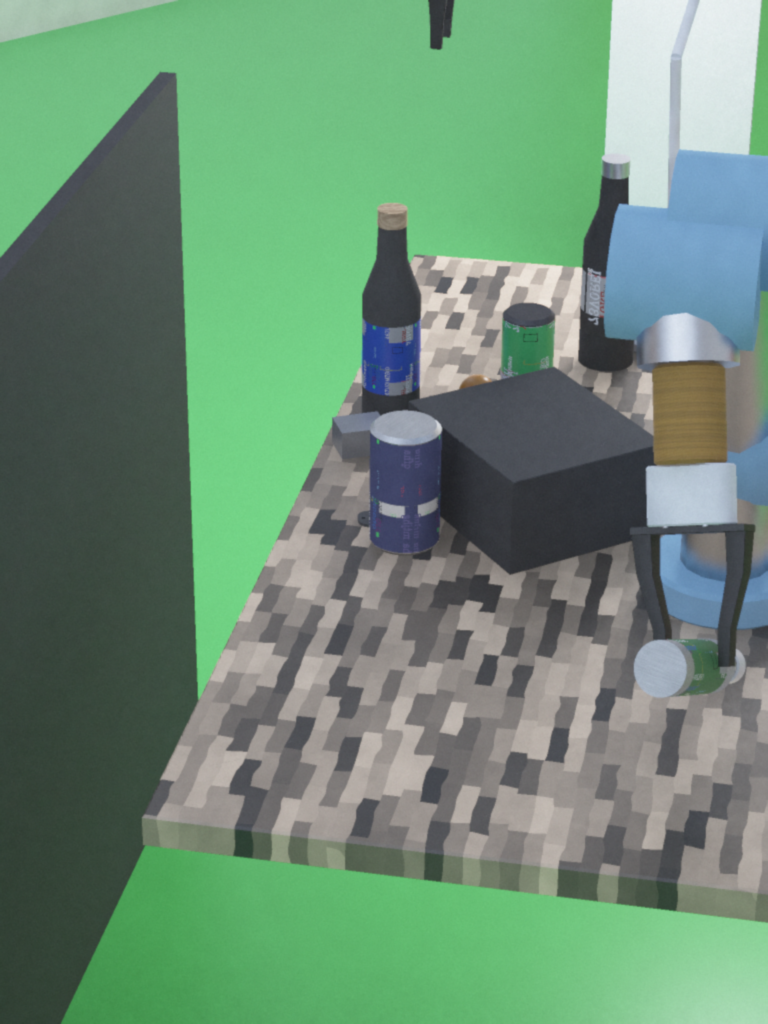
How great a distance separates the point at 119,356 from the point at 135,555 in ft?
0.893

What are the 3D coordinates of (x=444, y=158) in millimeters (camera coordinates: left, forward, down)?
(-129, 5302, -753)

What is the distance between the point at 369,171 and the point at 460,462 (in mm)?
2984

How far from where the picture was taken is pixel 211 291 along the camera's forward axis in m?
4.672

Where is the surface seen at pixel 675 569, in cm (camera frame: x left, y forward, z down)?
(-26.1, 223.2, 5.2)

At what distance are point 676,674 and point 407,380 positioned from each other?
2.326 ft

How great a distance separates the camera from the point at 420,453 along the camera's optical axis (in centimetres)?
226.9

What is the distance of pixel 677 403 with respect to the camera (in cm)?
194.7

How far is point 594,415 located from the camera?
7.760ft

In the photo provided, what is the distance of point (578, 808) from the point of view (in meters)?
1.967

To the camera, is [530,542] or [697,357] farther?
[530,542]

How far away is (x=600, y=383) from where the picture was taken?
104.38 inches

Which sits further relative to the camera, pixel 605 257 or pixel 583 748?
pixel 605 257

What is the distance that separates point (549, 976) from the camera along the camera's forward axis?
2.916m

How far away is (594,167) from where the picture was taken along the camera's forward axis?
17.258ft

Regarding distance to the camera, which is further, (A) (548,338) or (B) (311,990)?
(B) (311,990)

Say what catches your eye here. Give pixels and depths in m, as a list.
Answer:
- bottle [391, 320]: 2.491 m

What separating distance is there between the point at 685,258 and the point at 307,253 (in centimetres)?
295.1
